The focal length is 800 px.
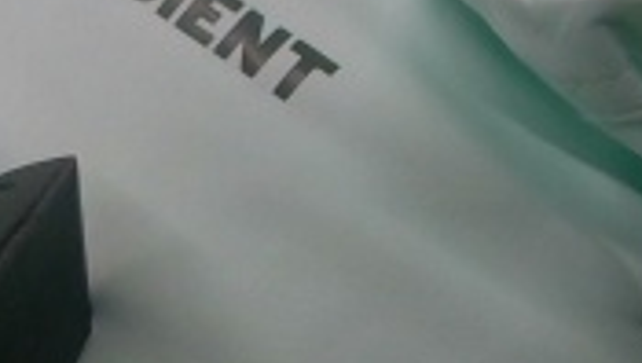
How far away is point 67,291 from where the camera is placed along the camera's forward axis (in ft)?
0.277

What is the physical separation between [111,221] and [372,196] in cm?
3.2

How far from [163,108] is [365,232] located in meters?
0.032

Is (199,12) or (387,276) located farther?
(199,12)

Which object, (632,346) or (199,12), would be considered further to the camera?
(199,12)

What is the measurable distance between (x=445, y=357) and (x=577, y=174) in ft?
0.093

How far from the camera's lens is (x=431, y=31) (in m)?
0.110

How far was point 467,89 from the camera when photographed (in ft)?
0.341

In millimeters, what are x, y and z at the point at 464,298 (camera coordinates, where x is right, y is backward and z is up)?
(16, -93, -13)

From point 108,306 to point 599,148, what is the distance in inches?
2.47

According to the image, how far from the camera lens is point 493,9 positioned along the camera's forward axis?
0.324 ft

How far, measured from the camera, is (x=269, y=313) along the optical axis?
92mm

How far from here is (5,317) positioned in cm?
7.0

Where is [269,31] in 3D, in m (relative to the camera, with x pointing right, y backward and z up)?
(-0.007, -0.111, 0.021)

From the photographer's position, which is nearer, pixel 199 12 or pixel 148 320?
pixel 148 320

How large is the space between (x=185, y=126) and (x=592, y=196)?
0.168 ft

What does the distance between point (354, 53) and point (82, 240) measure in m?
0.044

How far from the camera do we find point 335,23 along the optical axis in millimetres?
112

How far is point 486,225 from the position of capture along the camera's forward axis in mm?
96

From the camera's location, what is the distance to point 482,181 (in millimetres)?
98

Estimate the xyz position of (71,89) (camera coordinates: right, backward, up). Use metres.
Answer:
(-0.034, -0.108, 0.013)
